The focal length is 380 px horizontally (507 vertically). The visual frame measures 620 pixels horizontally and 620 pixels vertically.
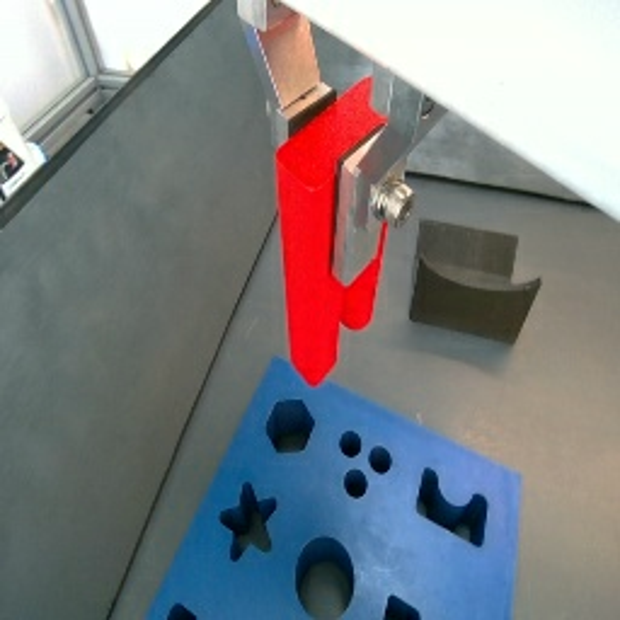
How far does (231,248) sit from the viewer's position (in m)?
0.49

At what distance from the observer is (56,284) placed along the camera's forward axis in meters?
0.33

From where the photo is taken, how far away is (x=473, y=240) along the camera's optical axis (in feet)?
1.57

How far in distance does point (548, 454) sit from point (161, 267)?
417 mm

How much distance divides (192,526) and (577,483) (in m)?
0.34

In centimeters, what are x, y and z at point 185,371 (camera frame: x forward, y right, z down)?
(40.3, -12.5, 4.7)

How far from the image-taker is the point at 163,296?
0.41 meters

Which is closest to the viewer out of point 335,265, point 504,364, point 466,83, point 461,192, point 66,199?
point 466,83

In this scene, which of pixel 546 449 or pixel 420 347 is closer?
pixel 546 449

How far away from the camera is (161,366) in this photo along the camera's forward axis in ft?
1.27

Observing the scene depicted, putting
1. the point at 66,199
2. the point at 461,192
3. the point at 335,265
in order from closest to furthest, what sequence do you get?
the point at 335,265 → the point at 66,199 → the point at 461,192

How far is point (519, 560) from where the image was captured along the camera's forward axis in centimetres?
31.7

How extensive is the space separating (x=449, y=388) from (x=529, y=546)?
12.7cm

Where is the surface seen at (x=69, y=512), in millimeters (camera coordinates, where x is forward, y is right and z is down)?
(303, -189, 121)

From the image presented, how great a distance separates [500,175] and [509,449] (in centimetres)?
33.6

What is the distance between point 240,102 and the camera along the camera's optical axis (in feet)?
1.83

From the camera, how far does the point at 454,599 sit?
0.26m

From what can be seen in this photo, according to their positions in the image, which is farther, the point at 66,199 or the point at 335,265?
the point at 66,199

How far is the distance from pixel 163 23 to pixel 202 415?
748 millimetres

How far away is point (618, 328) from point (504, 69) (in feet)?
1.62

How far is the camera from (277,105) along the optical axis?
128mm

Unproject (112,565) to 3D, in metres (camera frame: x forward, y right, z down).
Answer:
(0.317, -0.160, 0.160)

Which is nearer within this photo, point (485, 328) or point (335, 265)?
point (335, 265)
